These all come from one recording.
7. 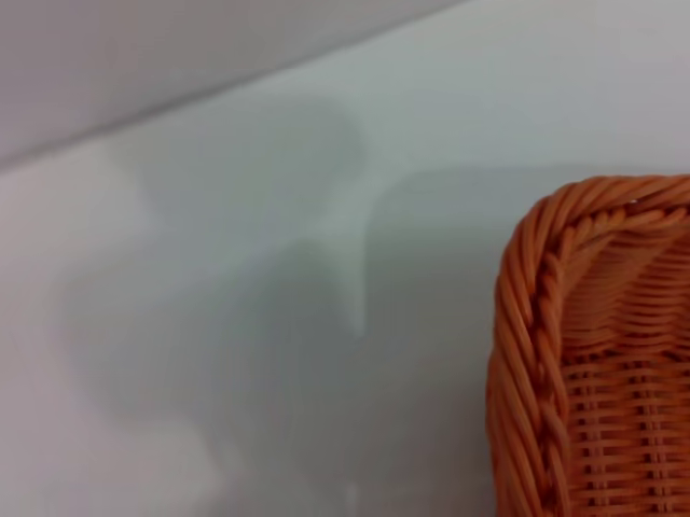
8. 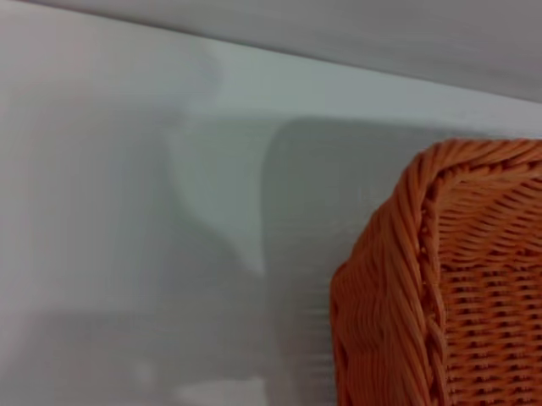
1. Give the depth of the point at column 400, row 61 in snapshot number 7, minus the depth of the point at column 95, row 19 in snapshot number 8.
5.4 centimeters
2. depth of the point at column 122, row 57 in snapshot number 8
24.2 centimeters
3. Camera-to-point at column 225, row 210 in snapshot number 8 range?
24.7 centimeters
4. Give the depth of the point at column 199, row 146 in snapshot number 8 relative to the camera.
24.9 centimeters
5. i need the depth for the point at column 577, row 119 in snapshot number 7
29.3 centimeters
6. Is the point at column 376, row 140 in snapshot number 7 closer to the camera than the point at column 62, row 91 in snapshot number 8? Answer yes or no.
no
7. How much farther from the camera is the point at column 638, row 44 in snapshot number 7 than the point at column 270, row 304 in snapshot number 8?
5.8 centimeters
